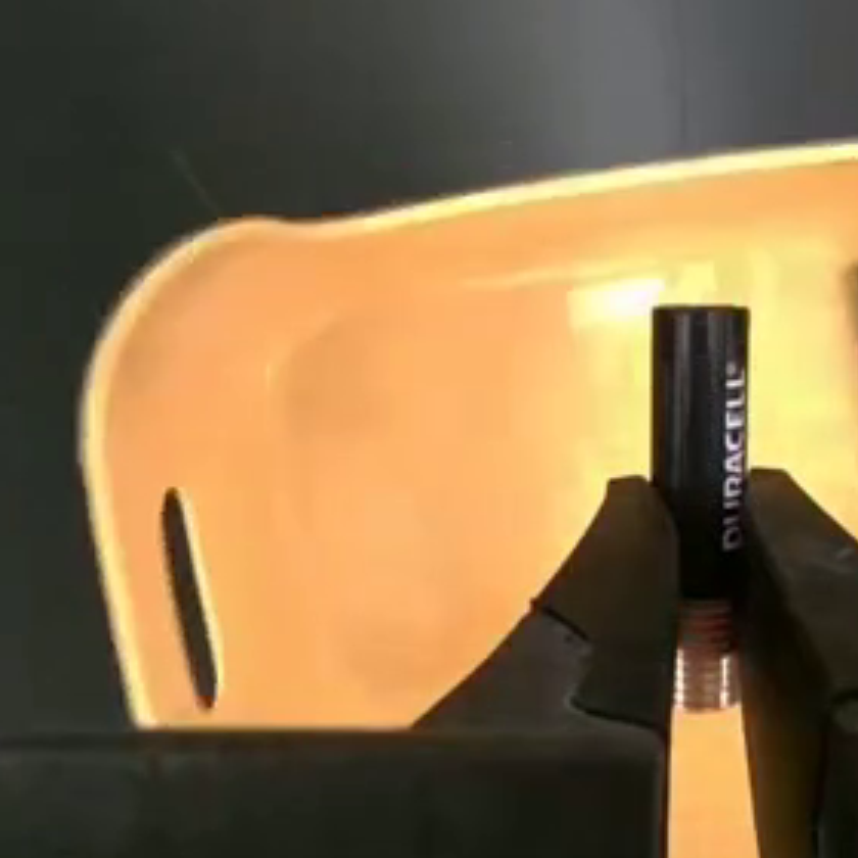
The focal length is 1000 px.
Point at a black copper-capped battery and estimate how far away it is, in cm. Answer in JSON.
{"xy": [700, 335], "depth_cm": 9.5}
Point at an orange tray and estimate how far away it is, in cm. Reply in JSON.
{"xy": [366, 384], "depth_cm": 18.3}
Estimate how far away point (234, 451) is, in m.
0.175
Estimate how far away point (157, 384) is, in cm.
14.3
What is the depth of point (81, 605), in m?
0.192
